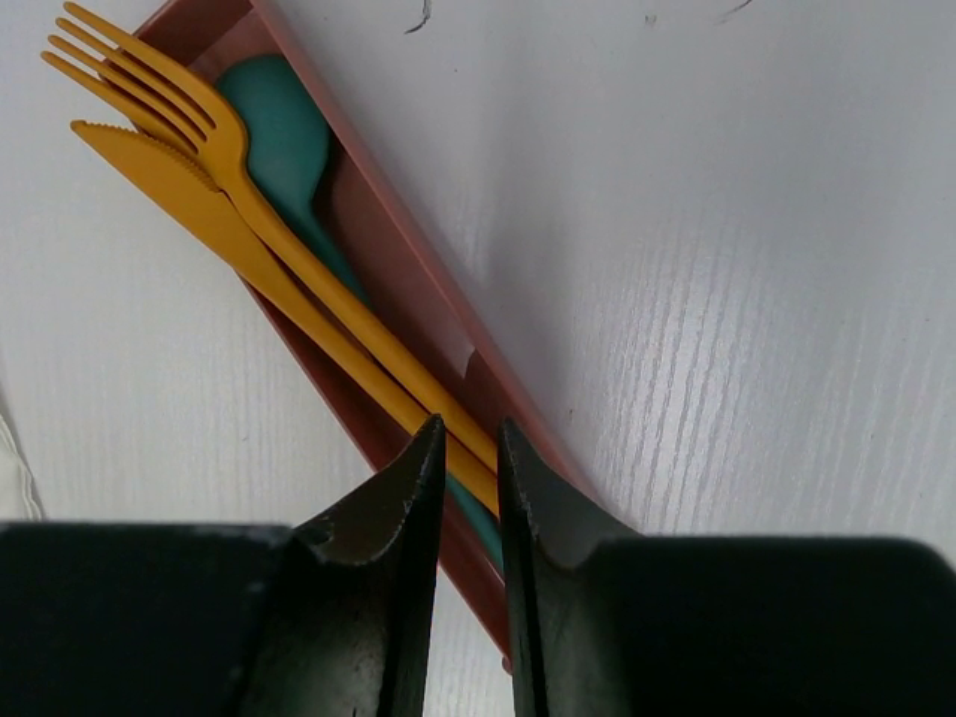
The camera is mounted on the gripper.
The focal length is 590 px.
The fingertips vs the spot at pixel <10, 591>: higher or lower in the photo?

The fingertips are higher in the photo.

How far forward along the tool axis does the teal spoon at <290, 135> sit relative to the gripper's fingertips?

Around 61 mm forward.

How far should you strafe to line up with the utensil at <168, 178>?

Best guess: 78 mm left.

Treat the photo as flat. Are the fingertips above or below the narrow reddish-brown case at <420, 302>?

In the photo, the fingertips are below the narrow reddish-brown case at <420, 302>.

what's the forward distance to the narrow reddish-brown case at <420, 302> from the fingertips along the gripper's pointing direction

About 41 mm.

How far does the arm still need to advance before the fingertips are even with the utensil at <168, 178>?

Roughly 49 mm.

